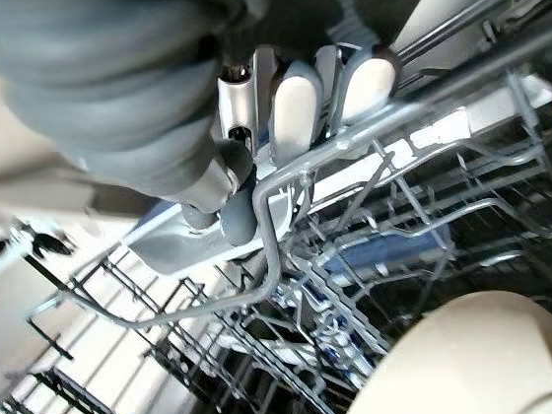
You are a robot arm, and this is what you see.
pixel <198, 135>-pixel <316, 61> closer to camera: pixel <198, 135>
pixel <279, 21> depth from viewpoint: 8 cm
range to pixel <345, 49>: 9 cm
pixel <224, 217> distance from lens: 10 cm
pixel <446, 329> depth estimate: 19 cm
